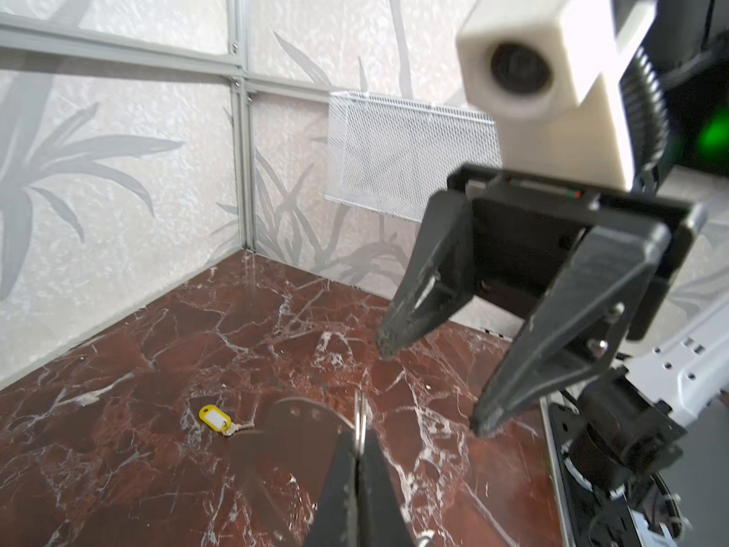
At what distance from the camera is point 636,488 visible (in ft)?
1.360

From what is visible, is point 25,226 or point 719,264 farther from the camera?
point 719,264

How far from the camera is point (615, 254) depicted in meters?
0.104

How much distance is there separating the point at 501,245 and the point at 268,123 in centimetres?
70.1

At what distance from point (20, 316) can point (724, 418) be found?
114.6cm

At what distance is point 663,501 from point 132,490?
0.651 m

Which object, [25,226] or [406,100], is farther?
[406,100]

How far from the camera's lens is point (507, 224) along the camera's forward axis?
14.3cm

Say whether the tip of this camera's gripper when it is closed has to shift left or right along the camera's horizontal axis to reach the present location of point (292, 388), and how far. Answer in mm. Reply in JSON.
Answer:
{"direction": "left", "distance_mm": 107}

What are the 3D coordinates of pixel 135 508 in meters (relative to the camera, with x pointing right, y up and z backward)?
(-0.239, -0.229, -0.316)

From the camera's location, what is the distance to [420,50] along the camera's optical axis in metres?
0.563

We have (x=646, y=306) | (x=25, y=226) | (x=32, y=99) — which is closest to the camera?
(x=646, y=306)

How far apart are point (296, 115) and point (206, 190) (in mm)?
258

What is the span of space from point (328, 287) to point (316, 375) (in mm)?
244

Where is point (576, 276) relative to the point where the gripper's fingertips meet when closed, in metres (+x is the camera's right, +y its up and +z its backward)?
(0.075, 0.050, -0.013)

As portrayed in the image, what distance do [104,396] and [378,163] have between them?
57.0 centimetres

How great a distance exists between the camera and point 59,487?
0.321 metres

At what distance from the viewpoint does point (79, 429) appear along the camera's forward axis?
0.371 m

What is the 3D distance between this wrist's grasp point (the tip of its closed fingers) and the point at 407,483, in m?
0.348

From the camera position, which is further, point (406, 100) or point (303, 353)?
point (406, 100)

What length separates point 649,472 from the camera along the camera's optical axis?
13.71 inches

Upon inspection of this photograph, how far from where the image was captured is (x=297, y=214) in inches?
30.98

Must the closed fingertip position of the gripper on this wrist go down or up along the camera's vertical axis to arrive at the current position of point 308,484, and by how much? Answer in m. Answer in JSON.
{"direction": "down", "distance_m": 0.182}

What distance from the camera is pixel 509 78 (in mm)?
101

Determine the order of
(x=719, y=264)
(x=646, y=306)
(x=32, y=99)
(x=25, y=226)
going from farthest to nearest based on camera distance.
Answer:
(x=719, y=264)
(x=25, y=226)
(x=32, y=99)
(x=646, y=306)

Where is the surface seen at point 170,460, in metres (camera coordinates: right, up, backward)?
(-0.229, -0.206, -0.359)

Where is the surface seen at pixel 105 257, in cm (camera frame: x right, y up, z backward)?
(-44.6, 2.5, -52.0)
